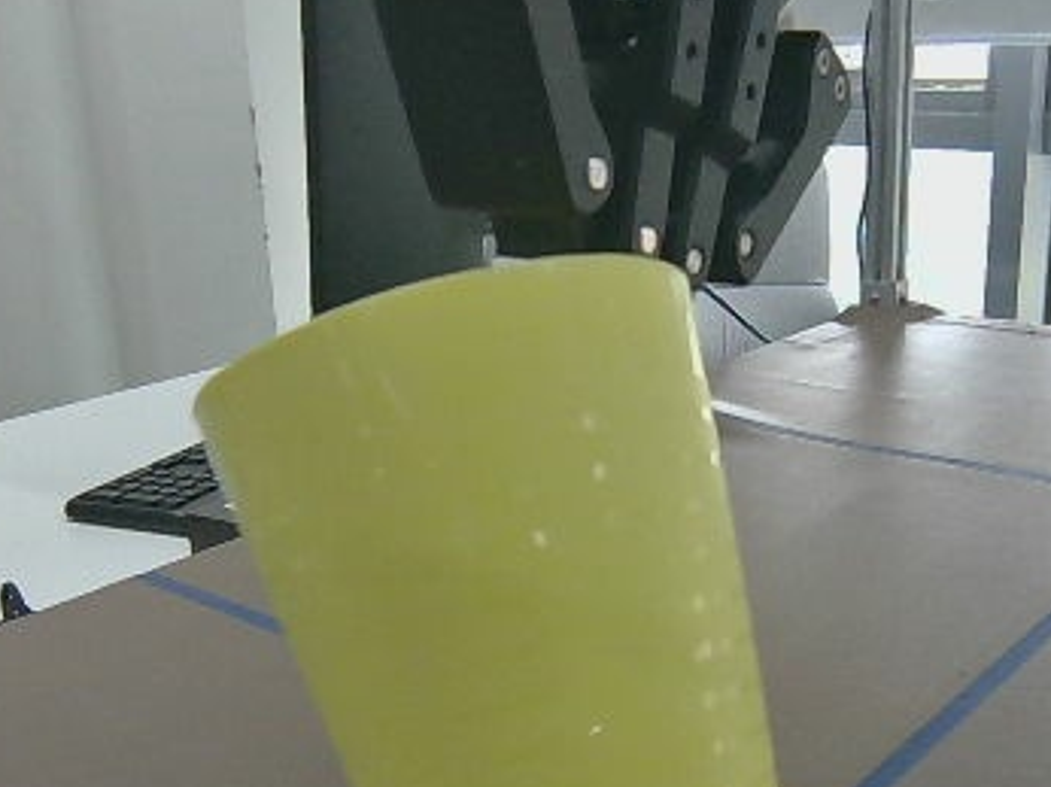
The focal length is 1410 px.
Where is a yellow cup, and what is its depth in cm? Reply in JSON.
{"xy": [472, 472], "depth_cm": 15.9}
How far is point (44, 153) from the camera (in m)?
2.21
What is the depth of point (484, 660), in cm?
16.4
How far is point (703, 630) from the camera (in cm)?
17.4
